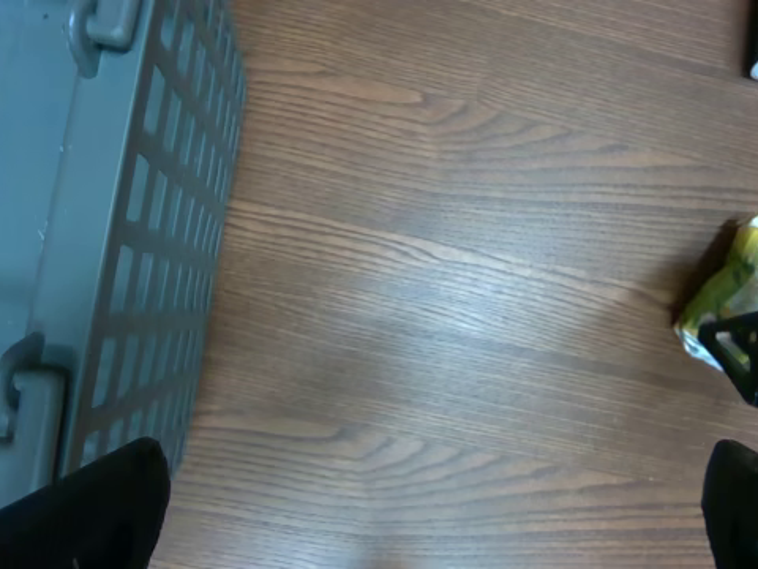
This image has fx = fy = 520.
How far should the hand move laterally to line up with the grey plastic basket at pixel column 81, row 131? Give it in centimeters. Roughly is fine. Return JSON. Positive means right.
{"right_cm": -12}
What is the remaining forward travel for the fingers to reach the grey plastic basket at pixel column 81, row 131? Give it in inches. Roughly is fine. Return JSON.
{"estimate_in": 4}
